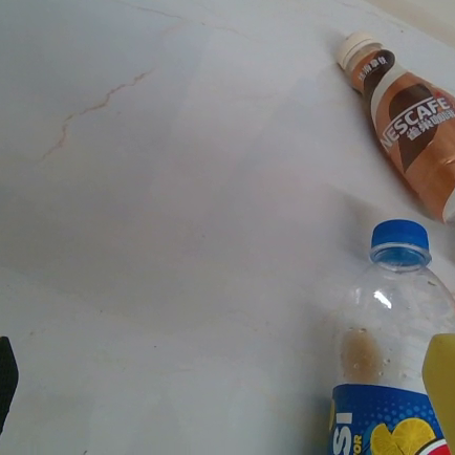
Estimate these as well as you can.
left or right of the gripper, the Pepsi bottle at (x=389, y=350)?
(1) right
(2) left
1
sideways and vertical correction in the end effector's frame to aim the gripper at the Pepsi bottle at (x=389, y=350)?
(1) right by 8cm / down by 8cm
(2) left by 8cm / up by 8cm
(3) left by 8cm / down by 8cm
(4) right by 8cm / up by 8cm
1
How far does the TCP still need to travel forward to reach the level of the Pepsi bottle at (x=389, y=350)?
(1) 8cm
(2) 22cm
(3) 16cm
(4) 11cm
1
